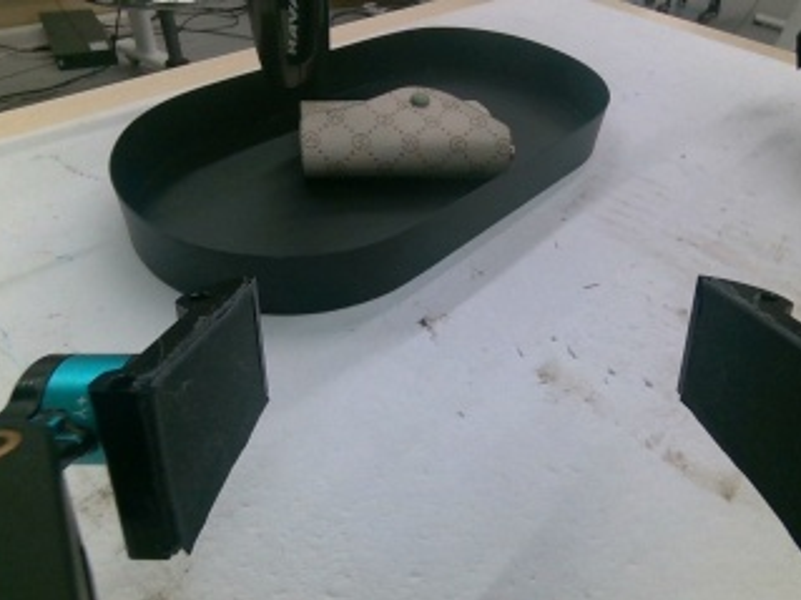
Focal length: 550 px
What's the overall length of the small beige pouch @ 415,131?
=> 10.6 centimeters
